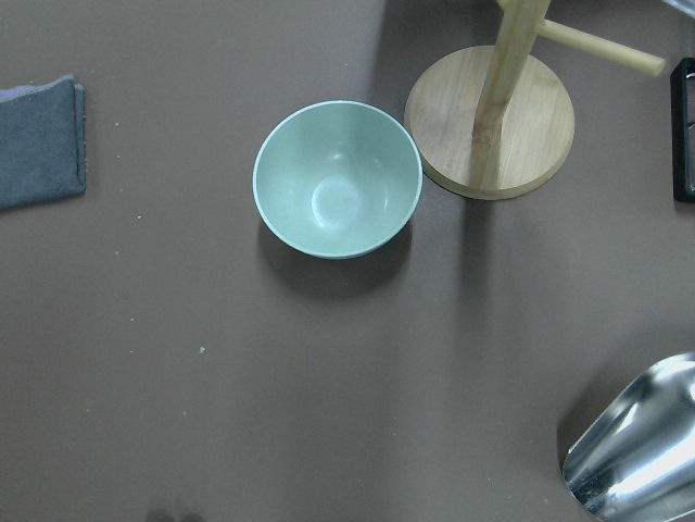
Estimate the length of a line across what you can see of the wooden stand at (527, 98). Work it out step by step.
Physical span ≈ 12.3 cm
Edges: (478, 46), (570, 143)
Apparent span = sqrt((570 - 478)^2 + (143 - 46)^2) = 134 px
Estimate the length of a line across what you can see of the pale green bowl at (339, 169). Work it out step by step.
Physical span ≈ 13.1 cm
Edges: (253, 179), (421, 179)
Apparent span = 421 - 253 = 168 px
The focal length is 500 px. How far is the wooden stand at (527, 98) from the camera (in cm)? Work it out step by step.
Distance = focal length * physical span / apparent span = 500 * 12.3 / 134 = 45.9 cm
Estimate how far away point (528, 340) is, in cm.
40.5
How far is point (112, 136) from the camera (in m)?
0.481
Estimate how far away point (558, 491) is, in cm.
37.5
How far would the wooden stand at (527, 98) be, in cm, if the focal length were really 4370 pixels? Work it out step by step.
Distance = focal length * physical span / apparent span = 4370 * 12.3 / 134 = 401.1 cm
